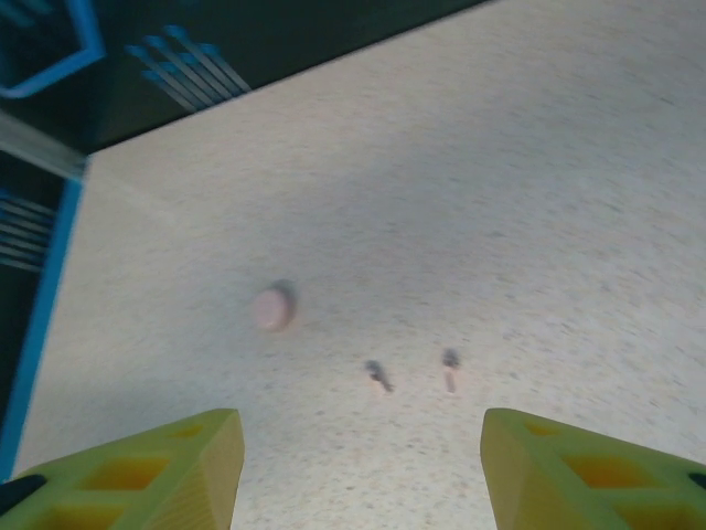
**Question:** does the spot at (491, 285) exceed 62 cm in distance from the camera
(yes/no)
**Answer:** no

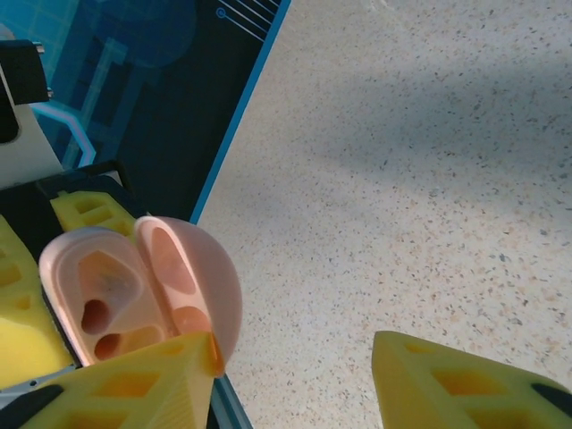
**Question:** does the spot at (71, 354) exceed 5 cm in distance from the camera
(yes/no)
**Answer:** yes

